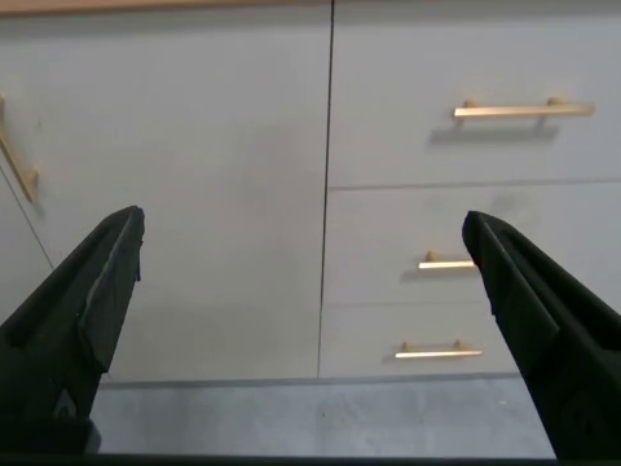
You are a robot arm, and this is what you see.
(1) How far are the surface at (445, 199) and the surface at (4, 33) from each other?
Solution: They're about 46.1 cm apart.
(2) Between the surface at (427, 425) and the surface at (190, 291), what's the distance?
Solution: 49.3 cm or so.
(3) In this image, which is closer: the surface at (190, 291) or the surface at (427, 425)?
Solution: The closer one is the surface at (190, 291).
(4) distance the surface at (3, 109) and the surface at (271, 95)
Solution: Estimated: 26.1 cm.
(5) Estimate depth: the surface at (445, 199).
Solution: I'd estimate 49.1 cm.
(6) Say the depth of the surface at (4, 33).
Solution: Around 33.9 cm.
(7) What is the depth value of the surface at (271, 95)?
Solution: The camera is 39.5 cm from the surface at (271, 95).
